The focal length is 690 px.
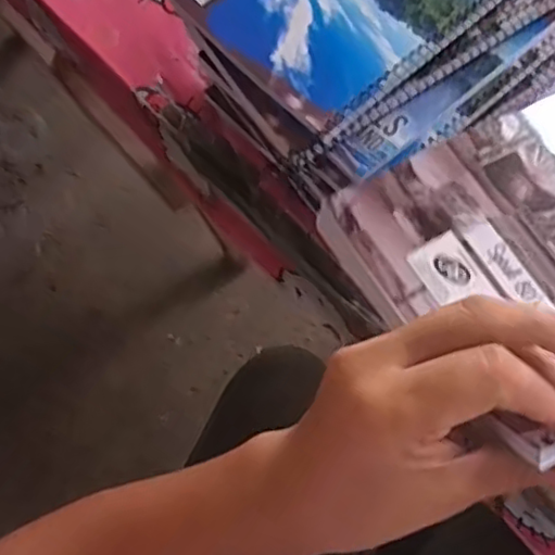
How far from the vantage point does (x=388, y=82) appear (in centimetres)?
37.8

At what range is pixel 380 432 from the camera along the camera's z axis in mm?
208

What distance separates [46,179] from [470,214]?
1.289 metres

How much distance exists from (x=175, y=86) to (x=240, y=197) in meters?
0.092

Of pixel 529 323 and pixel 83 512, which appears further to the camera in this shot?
pixel 83 512

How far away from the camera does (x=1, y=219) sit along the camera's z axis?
58.45 inches

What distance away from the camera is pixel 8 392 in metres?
1.418

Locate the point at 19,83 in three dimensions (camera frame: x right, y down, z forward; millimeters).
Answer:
(-519, -397, 1527)

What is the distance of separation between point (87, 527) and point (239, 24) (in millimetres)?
278

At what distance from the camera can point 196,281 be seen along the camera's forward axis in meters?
1.347

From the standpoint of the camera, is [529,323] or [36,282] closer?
[529,323]

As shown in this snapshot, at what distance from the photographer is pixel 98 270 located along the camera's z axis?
4.610 ft

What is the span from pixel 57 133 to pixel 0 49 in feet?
1.436

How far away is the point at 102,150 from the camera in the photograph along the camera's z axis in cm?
141.5

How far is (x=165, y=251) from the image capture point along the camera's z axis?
1.363 metres

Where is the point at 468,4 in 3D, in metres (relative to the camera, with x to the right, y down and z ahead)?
(0.111, -0.156, 0.391)

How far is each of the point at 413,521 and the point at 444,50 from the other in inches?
10.59

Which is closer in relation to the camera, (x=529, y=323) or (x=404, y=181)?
(x=529, y=323)

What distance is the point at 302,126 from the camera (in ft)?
1.248

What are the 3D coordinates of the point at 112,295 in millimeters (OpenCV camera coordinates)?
(-313, 39, 1401)

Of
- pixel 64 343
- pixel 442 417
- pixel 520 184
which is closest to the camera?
pixel 442 417

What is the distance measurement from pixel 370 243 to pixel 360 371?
3.43 inches

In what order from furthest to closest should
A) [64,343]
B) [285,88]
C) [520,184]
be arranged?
1. [64,343]
2. [285,88]
3. [520,184]
